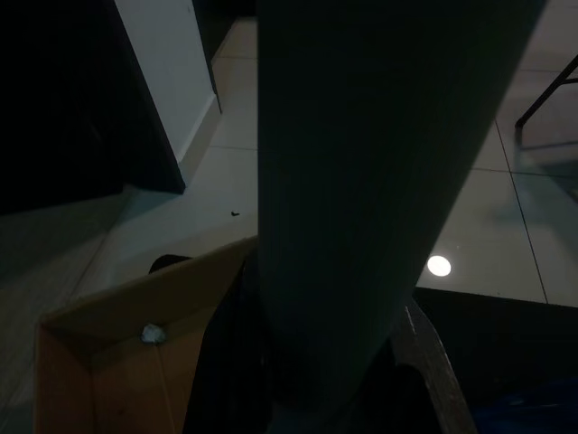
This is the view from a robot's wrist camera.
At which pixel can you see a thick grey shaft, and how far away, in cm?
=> <362, 182>, 5.0 centimeters
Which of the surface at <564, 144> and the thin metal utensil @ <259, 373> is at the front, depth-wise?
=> No thin metal utensil in view, so I can't say.
